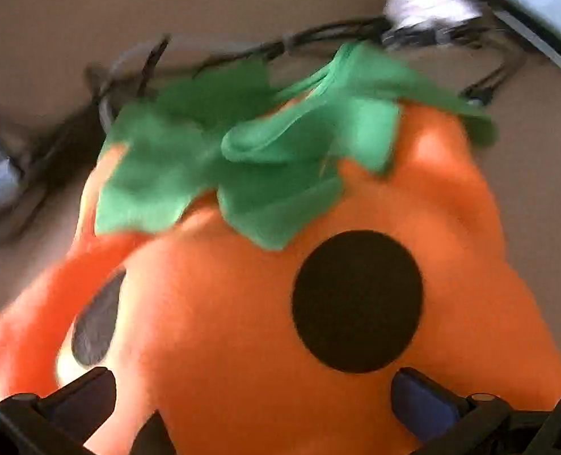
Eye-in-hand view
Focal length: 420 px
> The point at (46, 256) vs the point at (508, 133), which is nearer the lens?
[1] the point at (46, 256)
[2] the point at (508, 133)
[2] the point at (508, 133)
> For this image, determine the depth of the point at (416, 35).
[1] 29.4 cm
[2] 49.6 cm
[1] 29.4 cm
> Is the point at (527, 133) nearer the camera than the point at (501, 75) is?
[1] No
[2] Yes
[2] Yes
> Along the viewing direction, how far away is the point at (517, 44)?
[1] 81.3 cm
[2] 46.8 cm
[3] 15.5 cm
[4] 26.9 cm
[4] 26.9 cm
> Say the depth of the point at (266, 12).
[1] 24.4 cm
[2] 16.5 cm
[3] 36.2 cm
[3] 36.2 cm
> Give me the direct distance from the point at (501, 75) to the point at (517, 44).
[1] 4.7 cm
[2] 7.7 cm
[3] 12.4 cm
[1] 4.7 cm
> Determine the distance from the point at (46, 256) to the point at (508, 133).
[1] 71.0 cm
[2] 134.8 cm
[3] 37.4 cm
[3] 37.4 cm
